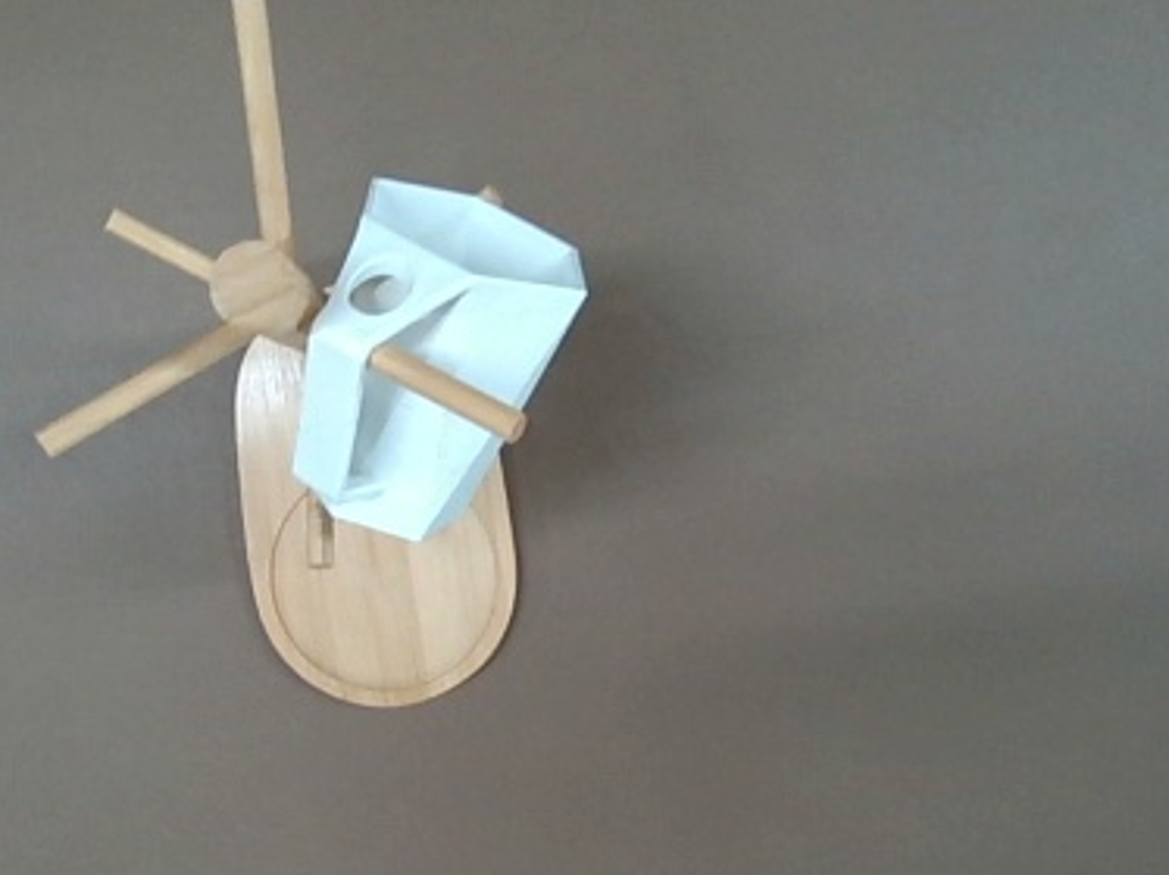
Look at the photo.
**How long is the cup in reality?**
11.7 cm

